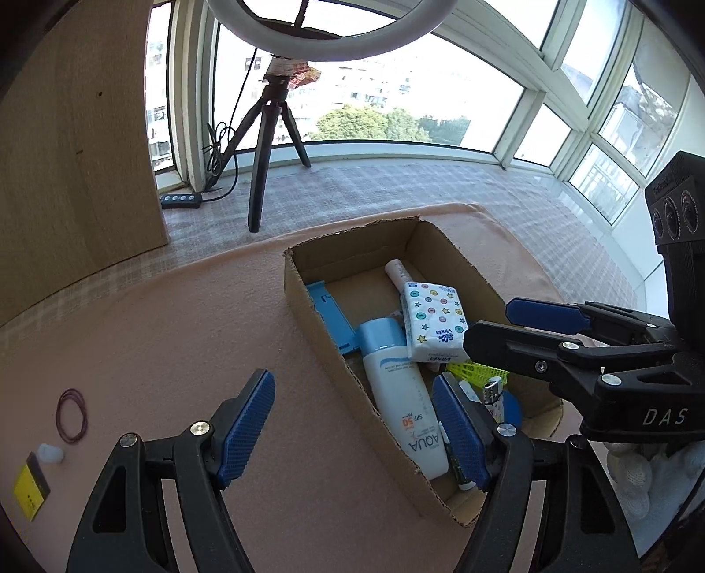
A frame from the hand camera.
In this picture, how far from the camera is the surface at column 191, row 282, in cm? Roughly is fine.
25

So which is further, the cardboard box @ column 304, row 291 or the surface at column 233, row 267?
surface at column 233, row 267

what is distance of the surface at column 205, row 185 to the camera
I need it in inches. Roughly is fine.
14

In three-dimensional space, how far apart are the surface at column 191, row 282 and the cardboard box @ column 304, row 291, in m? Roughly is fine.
0.15

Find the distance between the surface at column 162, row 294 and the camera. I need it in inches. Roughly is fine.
9

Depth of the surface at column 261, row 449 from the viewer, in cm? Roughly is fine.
18

